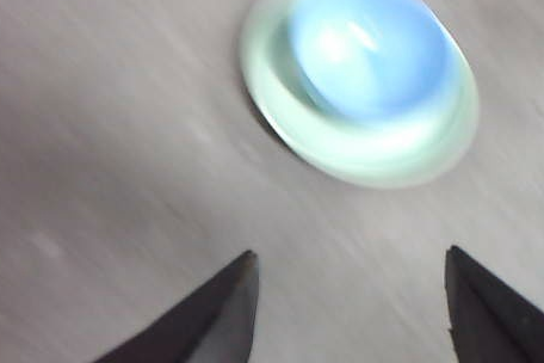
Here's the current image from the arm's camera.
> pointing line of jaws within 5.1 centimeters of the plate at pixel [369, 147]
No.
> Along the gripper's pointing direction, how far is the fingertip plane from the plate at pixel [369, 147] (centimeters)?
31.6
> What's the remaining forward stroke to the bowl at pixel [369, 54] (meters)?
0.382
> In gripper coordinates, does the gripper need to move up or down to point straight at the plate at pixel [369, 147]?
down
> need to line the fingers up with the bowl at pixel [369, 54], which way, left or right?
right
